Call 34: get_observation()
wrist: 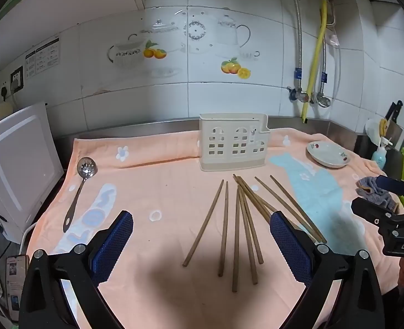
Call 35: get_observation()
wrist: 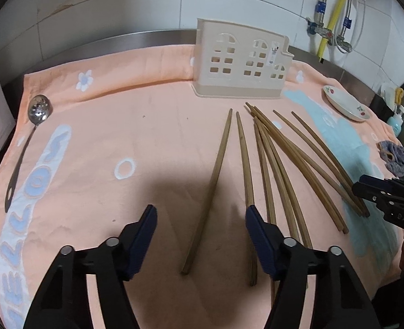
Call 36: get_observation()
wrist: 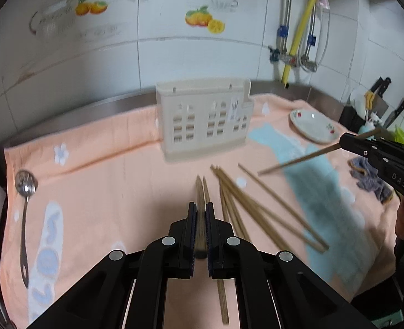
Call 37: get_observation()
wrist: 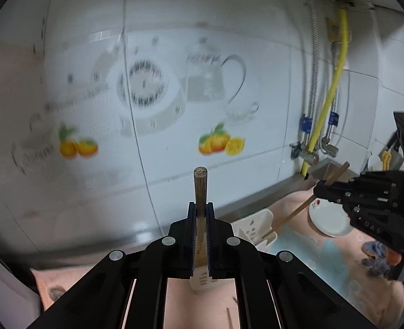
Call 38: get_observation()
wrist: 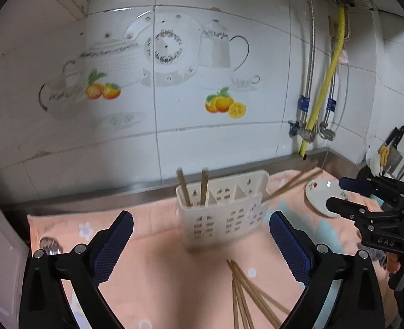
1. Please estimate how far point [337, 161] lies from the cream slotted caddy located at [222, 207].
Somewhere around 56.6 centimetres.
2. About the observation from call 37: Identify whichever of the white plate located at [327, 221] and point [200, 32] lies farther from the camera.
The white plate located at [327, 221] is more distant.
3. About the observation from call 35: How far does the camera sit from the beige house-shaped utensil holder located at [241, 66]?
Roughly 25.1 centimetres from the viewpoint.
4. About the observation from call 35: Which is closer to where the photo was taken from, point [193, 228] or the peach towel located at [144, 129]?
Should be point [193, 228].
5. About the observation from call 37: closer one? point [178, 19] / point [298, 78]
point [178, 19]
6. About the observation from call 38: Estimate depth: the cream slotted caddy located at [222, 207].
27.1 centimetres from the camera.
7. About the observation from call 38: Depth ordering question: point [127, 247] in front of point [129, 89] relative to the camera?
no
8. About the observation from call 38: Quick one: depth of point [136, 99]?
I'd say 26.9 centimetres.
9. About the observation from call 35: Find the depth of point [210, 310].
About 9.2 centimetres from the camera.
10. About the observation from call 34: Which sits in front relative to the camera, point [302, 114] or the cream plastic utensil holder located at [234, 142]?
That's the cream plastic utensil holder located at [234, 142].
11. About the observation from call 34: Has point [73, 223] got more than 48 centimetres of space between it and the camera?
no
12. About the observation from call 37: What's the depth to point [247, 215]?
Depth: 38.9 centimetres.
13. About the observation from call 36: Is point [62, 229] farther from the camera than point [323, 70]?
no
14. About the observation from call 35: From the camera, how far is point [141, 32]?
23.9 centimetres, roughly.
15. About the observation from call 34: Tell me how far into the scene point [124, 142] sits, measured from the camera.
Close to 45.6 centimetres.
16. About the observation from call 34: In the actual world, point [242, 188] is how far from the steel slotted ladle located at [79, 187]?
That's roughly 42.2 centimetres.
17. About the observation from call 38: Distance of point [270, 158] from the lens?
Looks like 46.5 centimetres.
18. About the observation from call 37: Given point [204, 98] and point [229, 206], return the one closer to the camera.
Closer: point [204, 98]
